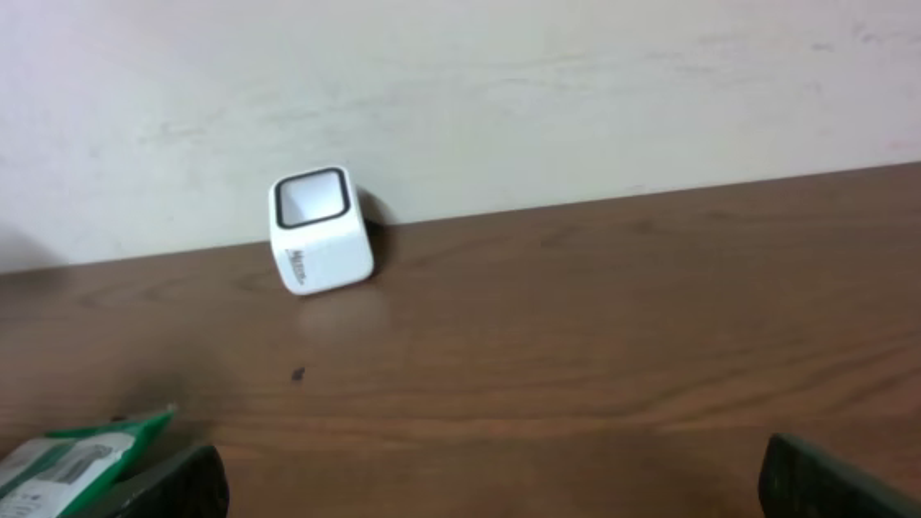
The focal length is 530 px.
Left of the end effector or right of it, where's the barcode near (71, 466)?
left
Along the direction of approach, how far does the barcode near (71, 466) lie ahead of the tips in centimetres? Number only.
15.9
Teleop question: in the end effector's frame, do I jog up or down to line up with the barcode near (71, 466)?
down
